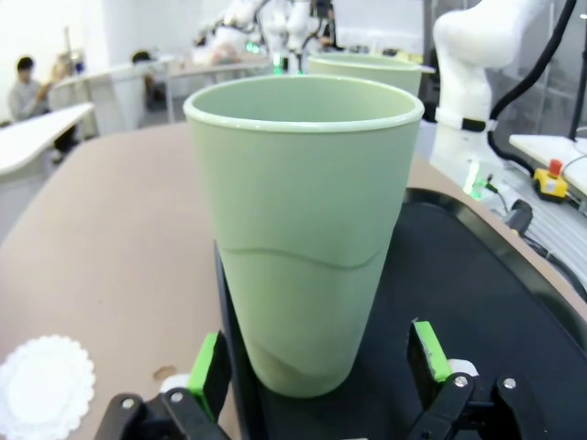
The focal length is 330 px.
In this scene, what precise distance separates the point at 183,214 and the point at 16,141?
87.4 cm

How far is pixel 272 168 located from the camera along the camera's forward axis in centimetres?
8.7

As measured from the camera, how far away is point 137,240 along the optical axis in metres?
0.310

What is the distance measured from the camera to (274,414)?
6.58 inches

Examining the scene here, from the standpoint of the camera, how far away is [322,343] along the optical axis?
0.141 m

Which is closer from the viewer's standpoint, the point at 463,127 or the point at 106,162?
the point at 106,162

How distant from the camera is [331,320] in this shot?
0.433 ft

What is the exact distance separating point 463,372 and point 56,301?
298 mm

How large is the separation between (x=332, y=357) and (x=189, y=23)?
179.59 inches

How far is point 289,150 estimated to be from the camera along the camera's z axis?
0.273 feet

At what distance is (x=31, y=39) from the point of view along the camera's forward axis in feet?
8.278

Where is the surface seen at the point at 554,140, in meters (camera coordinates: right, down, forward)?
(0.879, -0.283, 0.858)

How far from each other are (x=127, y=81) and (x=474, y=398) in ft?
12.812

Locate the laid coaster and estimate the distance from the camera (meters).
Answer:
[41, 385], 0.166 meters

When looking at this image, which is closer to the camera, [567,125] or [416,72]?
[416,72]

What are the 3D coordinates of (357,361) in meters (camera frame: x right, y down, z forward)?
(0.040, 0.086, 0.197)

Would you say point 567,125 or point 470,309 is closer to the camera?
point 470,309

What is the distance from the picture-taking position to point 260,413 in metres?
0.167
